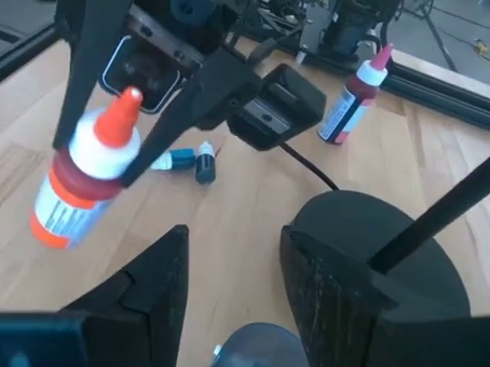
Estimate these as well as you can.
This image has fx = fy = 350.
If the orange-tipped bottle were pushed to the pink cap at (379, 62), would it move closer to the viewer or farther from the viewer?
farther
As the image shows it, is the orange-tipped bottle left or right of the pink cap at (379, 62)?
left
In the image, which vertical direction moves the gripper away from the pink cap at (379, 62)?
down
For the orange-tipped bottle to reach the pink cap at (379, 62), which vertical direction in the image does it need to move?
up
